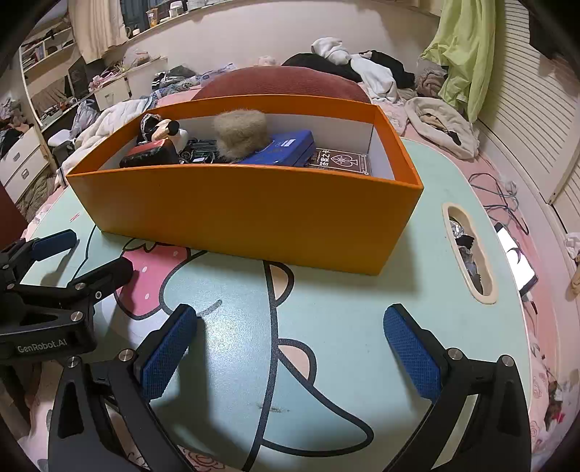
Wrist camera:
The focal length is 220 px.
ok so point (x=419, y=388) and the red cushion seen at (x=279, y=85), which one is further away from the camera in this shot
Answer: The more distant is the red cushion seen at (x=279, y=85).
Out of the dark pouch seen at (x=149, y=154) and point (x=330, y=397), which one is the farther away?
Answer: Probably the dark pouch seen at (x=149, y=154).
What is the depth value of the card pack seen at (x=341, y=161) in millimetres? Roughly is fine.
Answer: The camera is 209 millimetres from the card pack seen at (x=341, y=161).
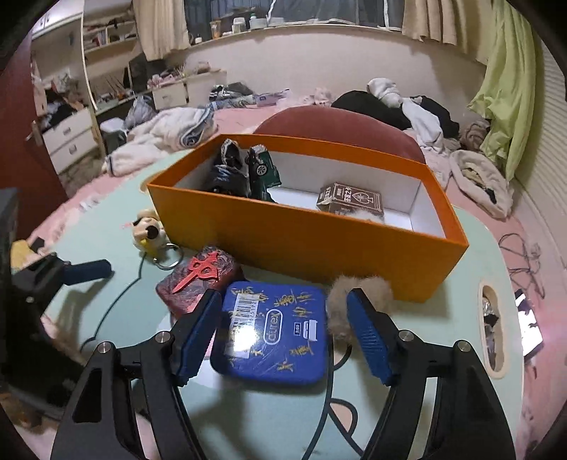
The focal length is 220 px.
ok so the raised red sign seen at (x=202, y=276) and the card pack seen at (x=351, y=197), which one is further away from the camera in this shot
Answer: The more distant is the card pack.
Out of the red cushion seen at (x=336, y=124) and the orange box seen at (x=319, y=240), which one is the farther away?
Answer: Probably the red cushion.
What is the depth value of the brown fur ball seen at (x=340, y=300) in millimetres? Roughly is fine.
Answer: The camera is 130 millimetres from the brown fur ball seen at (x=340, y=300).
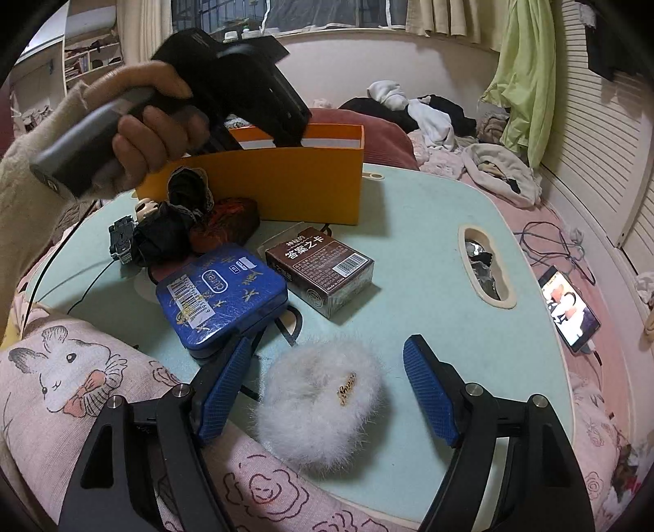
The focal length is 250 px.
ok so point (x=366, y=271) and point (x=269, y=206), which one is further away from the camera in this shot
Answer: The more distant is point (x=269, y=206).
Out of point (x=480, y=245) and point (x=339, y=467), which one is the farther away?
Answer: Probably point (x=480, y=245).
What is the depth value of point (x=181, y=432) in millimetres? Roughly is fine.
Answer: The camera is 50 millimetres from point (x=181, y=432).
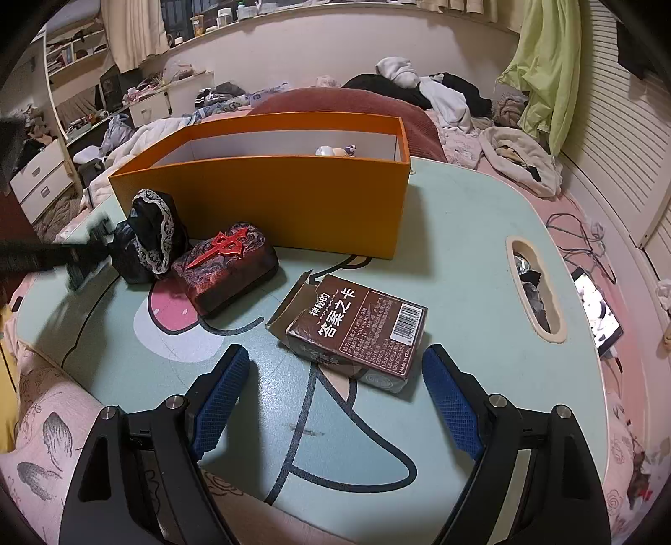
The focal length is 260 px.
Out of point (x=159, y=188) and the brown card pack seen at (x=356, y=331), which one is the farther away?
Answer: Probably point (x=159, y=188).
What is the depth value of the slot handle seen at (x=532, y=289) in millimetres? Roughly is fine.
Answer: The camera is 148 millimetres from the slot handle seen at (x=532, y=289).
